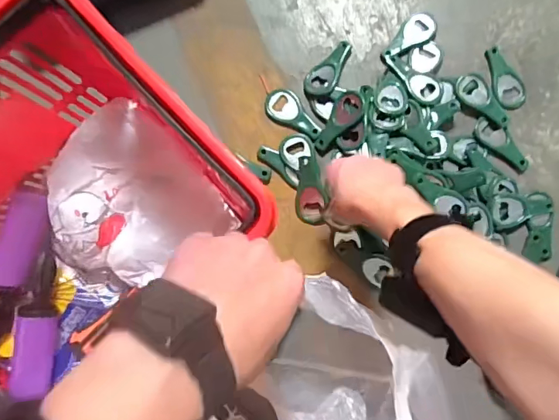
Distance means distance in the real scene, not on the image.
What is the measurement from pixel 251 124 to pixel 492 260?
440 millimetres

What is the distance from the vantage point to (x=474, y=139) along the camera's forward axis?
63.3 centimetres

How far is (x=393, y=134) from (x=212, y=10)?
0.318 metres

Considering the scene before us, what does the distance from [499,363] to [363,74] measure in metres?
0.483

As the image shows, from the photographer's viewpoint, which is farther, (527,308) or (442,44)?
(442,44)

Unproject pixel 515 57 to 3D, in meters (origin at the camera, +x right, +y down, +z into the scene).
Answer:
(0.350, -0.226, 0.648)

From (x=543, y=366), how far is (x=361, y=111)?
439 millimetres

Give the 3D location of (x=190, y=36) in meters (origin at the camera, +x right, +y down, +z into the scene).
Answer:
(-0.125, -0.249, 0.675)

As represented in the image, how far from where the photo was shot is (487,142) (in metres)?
0.627

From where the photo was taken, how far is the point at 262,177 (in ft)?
2.144

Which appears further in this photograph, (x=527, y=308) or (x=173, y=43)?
(x=173, y=43)

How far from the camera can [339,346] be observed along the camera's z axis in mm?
635

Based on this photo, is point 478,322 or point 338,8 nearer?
point 478,322

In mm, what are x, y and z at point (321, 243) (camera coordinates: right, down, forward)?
(60, 46, 640)

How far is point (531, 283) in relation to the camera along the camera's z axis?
267mm

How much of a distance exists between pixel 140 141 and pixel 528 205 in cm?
52.9

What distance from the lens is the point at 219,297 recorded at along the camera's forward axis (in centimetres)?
24.4

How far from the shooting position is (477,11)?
2.121 ft

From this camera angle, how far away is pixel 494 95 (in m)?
0.629

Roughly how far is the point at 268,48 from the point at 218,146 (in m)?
0.311

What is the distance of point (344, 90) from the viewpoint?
640mm

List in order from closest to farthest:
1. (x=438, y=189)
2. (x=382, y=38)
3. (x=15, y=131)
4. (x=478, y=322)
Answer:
(x=478, y=322)
(x=438, y=189)
(x=382, y=38)
(x=15, y=131)

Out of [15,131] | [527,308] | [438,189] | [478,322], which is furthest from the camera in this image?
[15,131]
